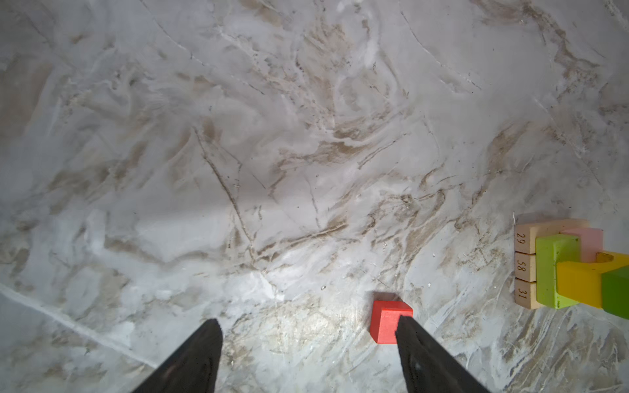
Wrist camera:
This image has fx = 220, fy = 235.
<question>From where this photo was taken, how far away is the point at (486, 198) (centimeters)? A rough figure will do.</question>
<answer>22</answer>
<question>From where this photo was taken, how far away is the point at (375, 160) (centimeters)? A rough figure will do.</question>
<answer>19</answer>
<question>From where this photo was taken, how far away is the point at (542, 271) (centimeters)? A rough figure will do.</question>
<answer>21</answer>
